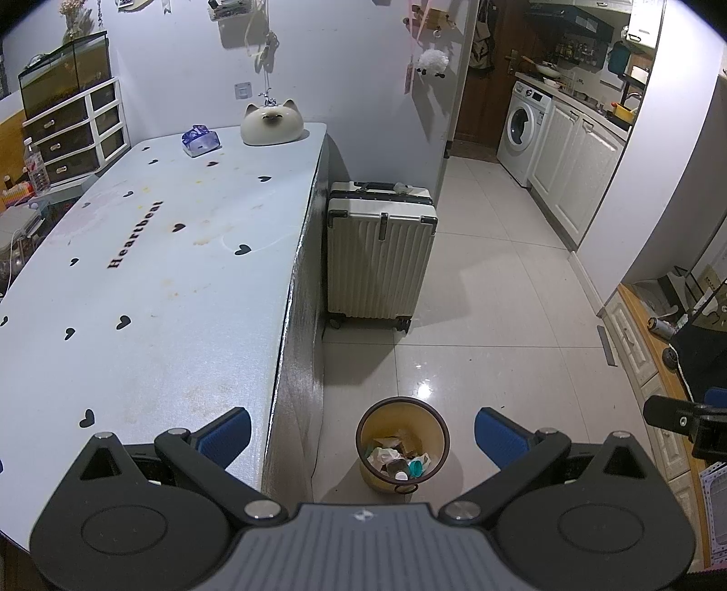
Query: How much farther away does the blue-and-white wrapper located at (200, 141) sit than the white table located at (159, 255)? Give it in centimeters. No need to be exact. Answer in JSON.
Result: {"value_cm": 24}
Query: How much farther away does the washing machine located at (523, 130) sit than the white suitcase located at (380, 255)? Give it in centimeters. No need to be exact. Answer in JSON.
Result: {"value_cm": 109}
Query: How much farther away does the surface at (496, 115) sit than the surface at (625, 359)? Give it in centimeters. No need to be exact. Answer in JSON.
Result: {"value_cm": 123}
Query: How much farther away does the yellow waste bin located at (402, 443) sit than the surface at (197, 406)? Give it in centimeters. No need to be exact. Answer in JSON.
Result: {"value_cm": 62}
